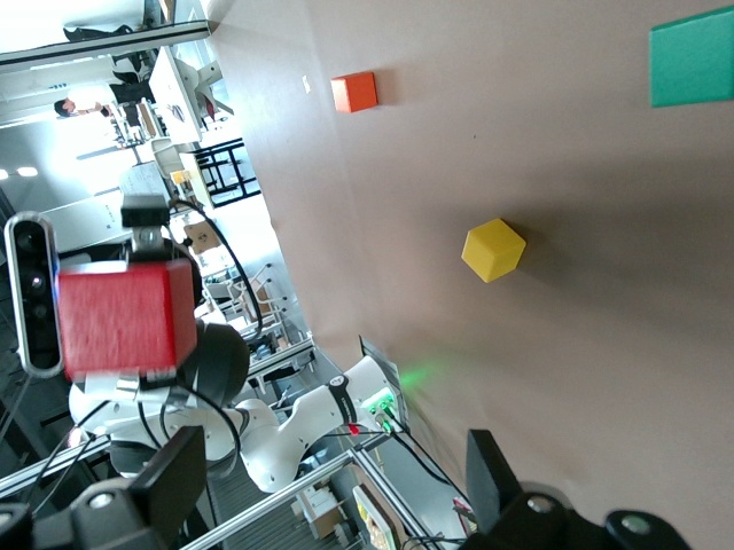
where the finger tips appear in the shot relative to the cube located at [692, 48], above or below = Below.
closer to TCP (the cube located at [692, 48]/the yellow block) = The cube.
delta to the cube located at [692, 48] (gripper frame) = 0.208 m to the right / 0.185 m up / 0.124 m forward.
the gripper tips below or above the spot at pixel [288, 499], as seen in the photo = Above.
